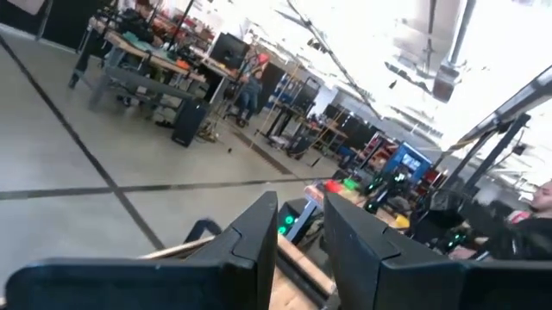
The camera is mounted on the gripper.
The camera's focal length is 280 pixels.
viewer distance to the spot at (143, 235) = 189 cm.
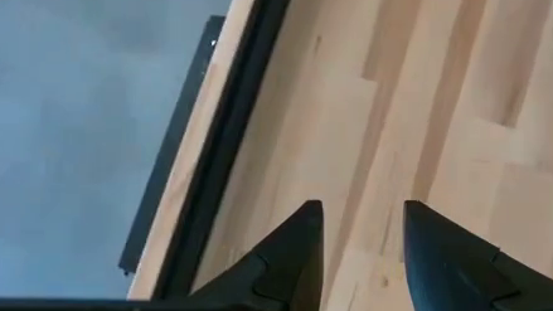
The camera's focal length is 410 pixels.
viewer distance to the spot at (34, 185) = 135 cm.
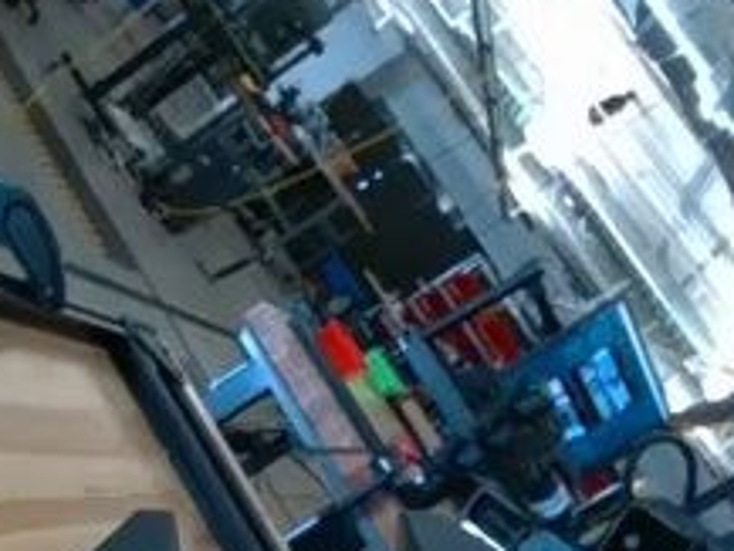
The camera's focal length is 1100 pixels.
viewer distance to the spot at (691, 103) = 493 cm.
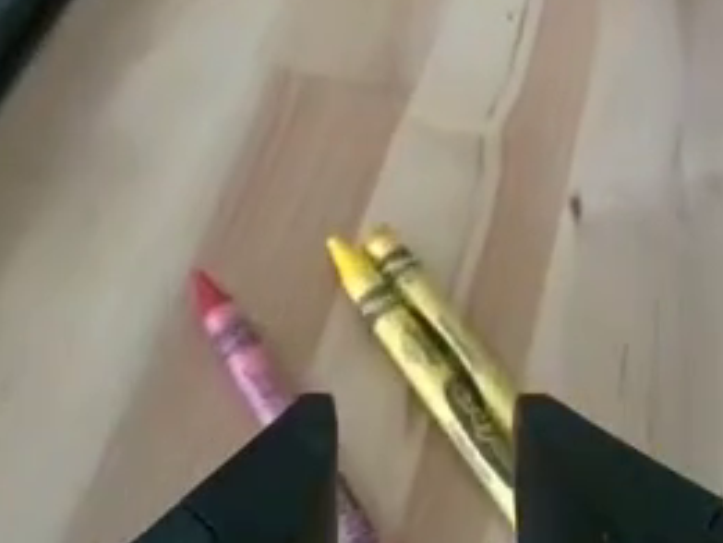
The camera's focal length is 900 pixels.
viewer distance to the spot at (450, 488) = 18 cm.
